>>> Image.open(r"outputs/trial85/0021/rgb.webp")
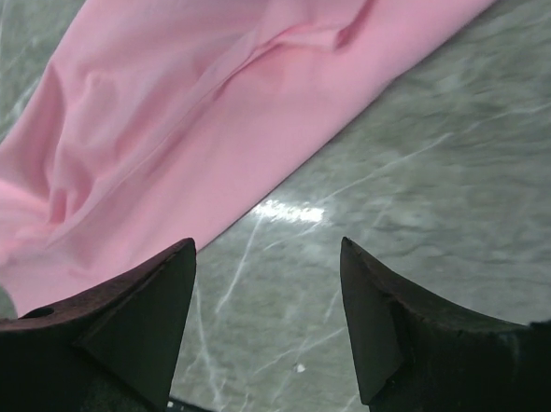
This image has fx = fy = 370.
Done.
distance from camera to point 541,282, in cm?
22.0 cm
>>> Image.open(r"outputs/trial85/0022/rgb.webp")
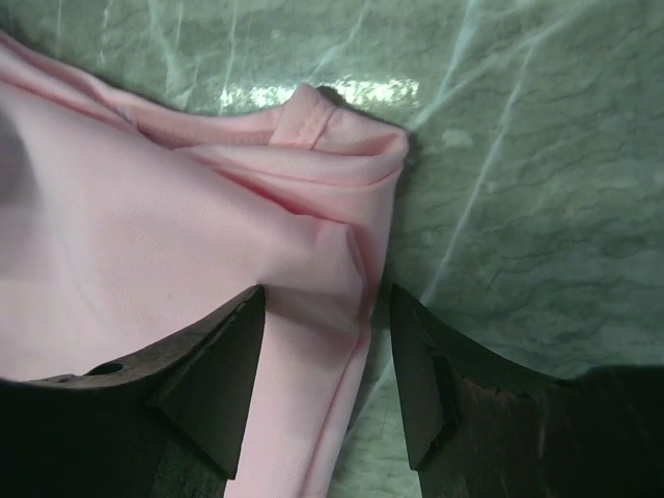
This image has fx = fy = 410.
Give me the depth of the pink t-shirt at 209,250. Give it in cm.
14.9 cm
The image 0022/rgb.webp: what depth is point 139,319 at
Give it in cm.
17.4 cm
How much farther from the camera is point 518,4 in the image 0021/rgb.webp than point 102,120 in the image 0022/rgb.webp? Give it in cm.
3.0 cm
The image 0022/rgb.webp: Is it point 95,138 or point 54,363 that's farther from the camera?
Point 54,363
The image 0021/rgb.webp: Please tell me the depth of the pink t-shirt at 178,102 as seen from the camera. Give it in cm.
27.6 cm
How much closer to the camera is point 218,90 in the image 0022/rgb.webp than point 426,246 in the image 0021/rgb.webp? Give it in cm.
8.7 cm
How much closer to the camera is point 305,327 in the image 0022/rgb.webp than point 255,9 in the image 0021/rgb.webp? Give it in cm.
9.2 cm
